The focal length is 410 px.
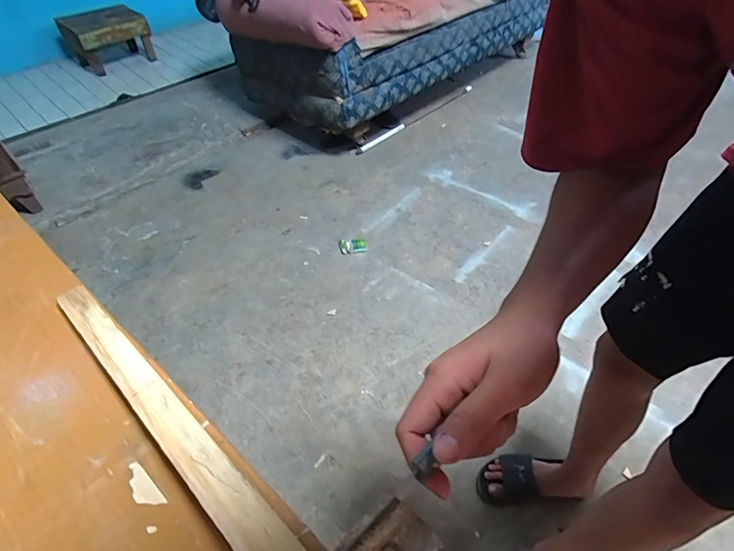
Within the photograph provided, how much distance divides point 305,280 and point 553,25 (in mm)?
1234

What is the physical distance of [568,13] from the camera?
343 millimetres

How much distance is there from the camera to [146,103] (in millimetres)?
2465

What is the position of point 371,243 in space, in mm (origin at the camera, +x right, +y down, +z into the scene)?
(17, -126, 1617)

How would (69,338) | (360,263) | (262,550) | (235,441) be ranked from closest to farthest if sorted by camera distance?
(262,550) < (69,338) < (235,441) < (360,263)

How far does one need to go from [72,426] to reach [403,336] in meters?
1.069

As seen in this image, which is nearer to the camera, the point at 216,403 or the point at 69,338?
the point at 69,338

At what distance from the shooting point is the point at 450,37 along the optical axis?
6.934 ft

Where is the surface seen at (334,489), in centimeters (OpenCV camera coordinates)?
(-8.0, 53.2, 101.4)

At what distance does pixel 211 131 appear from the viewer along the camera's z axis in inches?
86.82

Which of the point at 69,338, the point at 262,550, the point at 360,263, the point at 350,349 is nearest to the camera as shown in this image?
the point at 262,550

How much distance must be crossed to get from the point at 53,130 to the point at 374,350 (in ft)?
7.281

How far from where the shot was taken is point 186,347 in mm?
1319

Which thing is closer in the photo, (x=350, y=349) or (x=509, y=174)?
(x=350, y=349)

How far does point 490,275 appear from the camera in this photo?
149.8cm

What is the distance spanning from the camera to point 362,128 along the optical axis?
1977 millimetres

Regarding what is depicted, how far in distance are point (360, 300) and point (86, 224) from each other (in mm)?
1248

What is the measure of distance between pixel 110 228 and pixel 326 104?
3.493ft

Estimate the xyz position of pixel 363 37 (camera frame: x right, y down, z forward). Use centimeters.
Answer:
(-1.5, -102.2, 175.2)

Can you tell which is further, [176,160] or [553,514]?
[176,160]

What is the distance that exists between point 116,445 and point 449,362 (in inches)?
10.09

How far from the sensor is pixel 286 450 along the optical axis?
1.091 metres

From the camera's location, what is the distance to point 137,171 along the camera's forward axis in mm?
1994
